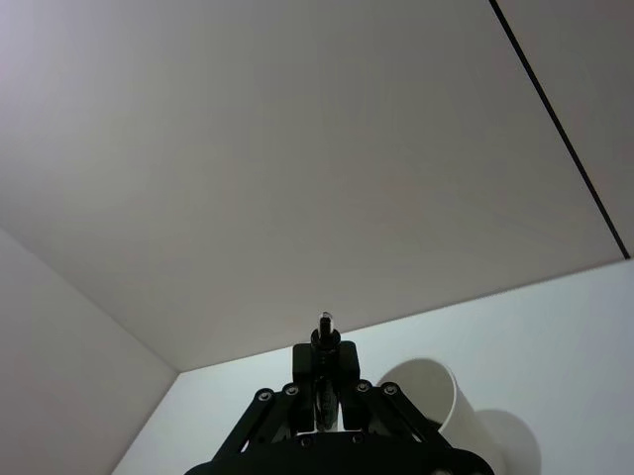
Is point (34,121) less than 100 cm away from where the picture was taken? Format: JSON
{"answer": true}
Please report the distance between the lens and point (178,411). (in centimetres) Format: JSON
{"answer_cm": 87.4}
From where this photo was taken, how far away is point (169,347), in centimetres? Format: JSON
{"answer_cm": 100.0}
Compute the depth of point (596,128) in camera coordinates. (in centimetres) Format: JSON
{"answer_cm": 35.6}
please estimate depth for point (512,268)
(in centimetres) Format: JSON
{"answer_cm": 49.1}
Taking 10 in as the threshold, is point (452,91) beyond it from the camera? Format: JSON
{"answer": true}
